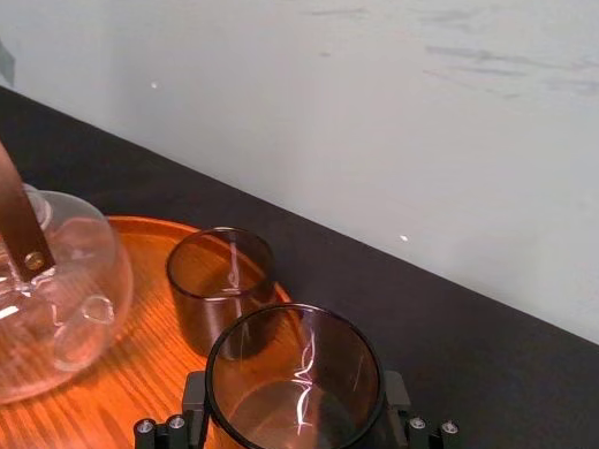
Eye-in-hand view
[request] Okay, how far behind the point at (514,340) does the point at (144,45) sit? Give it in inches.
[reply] 6.1
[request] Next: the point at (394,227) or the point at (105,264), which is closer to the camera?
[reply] point at (105,264)
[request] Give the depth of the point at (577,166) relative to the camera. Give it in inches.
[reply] 11.5
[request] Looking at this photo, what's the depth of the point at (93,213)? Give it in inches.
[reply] 11.8
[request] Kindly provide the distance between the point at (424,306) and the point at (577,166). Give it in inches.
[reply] 5.4
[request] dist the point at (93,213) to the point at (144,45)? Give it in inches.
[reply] 9.9
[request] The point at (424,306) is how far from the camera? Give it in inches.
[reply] 13.6
